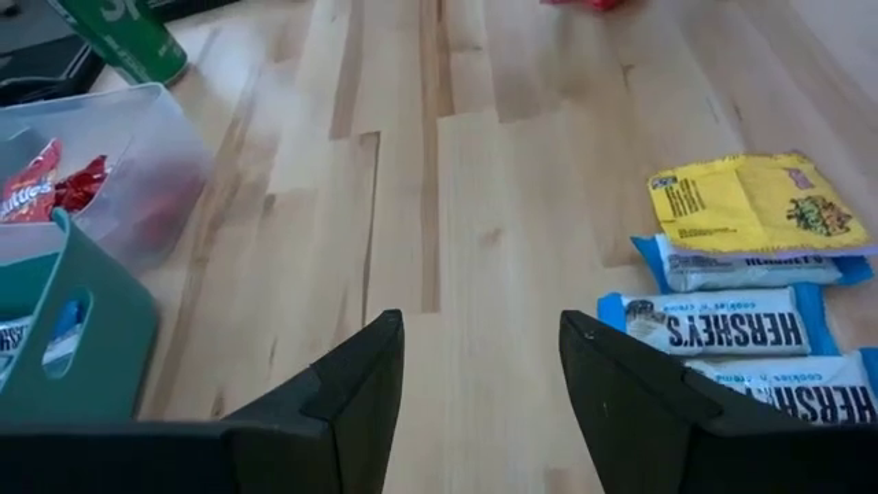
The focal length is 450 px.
Which way, up or down in the wrist camera picture, should the jaws move so they point straight at the teal bin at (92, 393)? Needs to go down.
Gripper aimed at the blue-white packet at (738, 323), within 5cm? Write 1 for yes and 0 for no. 0
gap between jaw tips and the yellow candy packet at (745, 205)? Answer in centimetres. 17.9cm away.
How far in front of the end effector tip, along its axis, is the teal bin? Answer in centimetres. 8.9cm.
Robot self-check: advance 3.4cm in gripper direction; still short of the blue-white packet at (738, 323)? Write 1 for yes and 0 for no. 1
Relative to the hand, does the teal bin fall on the left or right? Left, no doubt.
